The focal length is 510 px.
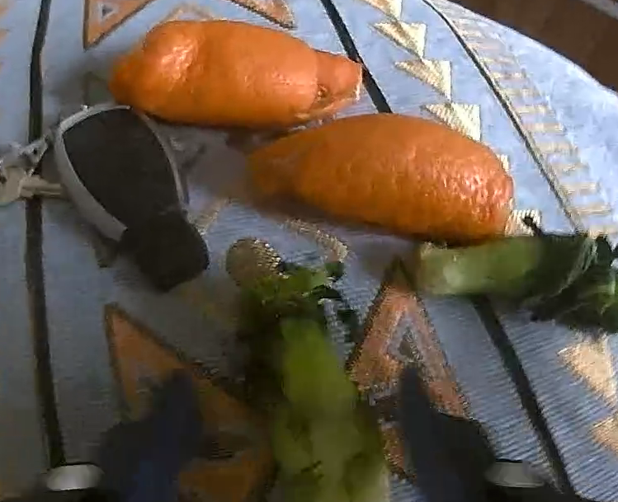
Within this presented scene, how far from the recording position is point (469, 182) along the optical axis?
141 millimetres

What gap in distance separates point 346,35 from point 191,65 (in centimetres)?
8.6

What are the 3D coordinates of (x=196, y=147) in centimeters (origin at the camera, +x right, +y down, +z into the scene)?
(-3.8, -3.5, 16.8)

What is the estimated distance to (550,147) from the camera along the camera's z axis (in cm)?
19.7

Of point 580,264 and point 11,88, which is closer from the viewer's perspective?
point 580,264

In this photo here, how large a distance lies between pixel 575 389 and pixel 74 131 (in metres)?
0.179

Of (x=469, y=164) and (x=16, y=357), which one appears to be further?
(x=469, y=164)

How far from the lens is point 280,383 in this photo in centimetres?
11.4

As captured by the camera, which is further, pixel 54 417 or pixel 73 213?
pixel 73 213

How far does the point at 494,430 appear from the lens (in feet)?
0.425

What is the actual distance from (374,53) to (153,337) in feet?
0.488

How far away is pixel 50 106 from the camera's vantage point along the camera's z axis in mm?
165

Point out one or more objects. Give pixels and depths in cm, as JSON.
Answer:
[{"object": "patterned tablecloth", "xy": [586, 138], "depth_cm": 20.5}]

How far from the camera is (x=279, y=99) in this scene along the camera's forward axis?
15.8cm

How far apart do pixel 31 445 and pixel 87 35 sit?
0.162 meters

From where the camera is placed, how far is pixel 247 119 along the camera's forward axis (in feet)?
0.525

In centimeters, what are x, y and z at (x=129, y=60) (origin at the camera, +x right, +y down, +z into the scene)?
(-5.8, -6.2, 15.0)

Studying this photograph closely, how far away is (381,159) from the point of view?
5.49 inches
